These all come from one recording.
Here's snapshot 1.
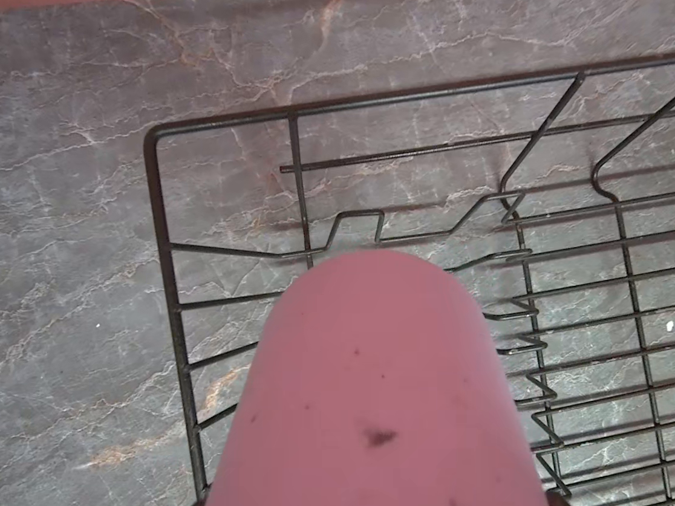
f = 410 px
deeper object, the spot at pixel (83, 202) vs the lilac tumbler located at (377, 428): The spot at pixel (83, 202).
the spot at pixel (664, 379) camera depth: 28.8 cm.
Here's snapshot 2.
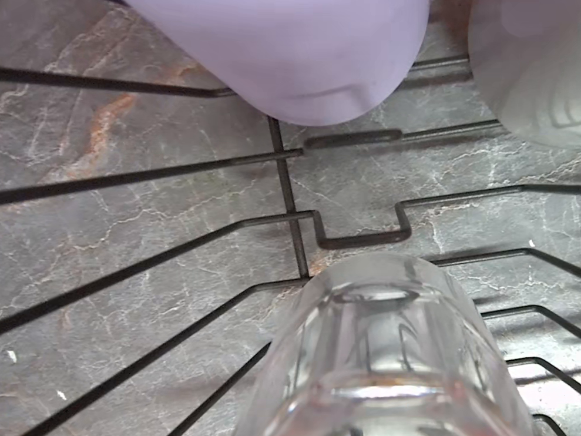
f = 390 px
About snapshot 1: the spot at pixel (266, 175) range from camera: 30.8 cm.
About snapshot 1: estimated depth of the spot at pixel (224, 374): 29.3 cm.
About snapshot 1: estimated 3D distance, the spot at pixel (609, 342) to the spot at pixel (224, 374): 28.9 cm.
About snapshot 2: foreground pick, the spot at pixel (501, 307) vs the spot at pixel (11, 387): The spot at pixel (501, 307).
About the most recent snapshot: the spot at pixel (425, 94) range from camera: 17.4 cm.
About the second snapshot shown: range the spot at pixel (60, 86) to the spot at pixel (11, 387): 14.2 cm.
